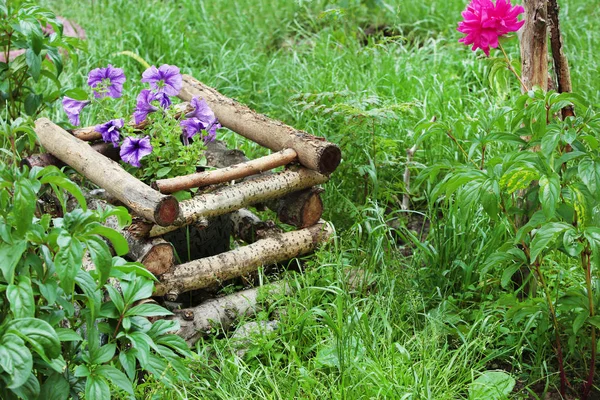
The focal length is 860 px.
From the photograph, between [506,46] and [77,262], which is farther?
[506,46]

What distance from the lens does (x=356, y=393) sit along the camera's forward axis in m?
3.10

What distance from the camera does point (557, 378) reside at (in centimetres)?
343

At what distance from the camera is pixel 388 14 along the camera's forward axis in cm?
701

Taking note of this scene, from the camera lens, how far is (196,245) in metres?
3.96

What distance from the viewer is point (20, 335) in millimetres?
2246

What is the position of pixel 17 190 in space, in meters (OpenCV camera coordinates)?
(-0.77, -0.03, 2.32)

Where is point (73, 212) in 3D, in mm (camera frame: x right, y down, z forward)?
(-656, 36, 2477)

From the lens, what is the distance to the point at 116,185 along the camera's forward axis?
3.60 m

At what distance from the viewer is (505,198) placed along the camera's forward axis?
3.30 m

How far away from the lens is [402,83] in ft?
18.4

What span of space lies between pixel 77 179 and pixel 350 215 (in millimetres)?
1371

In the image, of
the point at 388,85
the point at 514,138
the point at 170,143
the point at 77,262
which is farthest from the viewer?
the point at 388,85

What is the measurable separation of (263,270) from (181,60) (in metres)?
2.88

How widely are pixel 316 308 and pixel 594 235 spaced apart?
1.12 m

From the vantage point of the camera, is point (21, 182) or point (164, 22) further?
point (164, 22)

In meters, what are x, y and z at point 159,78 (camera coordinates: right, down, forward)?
(-0.67, -0.58, 4.05)

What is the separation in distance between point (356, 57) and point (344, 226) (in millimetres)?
1870

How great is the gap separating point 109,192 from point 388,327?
132 centimetres

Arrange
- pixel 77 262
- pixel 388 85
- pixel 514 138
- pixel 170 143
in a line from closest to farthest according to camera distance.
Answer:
pixel 77 262 < pixel 514 138 < pixel 170 143 < pixel 388 85

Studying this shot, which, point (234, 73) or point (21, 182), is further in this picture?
point (234, 73)

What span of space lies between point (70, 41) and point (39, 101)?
382mm

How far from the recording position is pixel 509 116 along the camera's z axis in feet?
15.9
